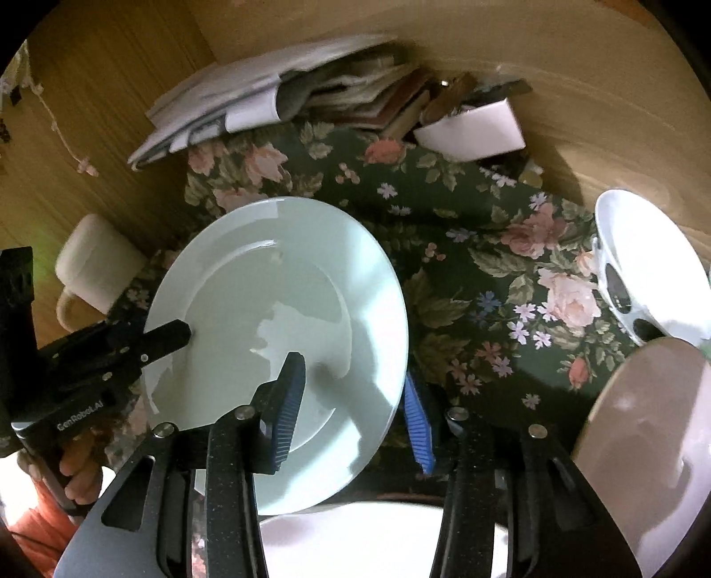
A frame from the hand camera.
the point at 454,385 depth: 14.7 centimetres
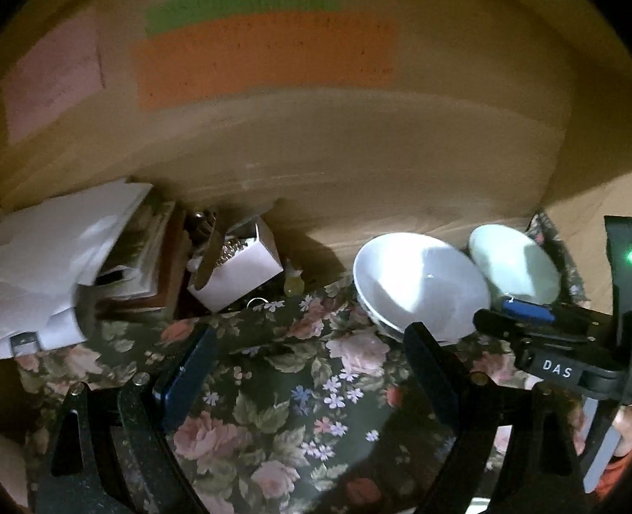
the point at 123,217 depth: 13.5 centimetres
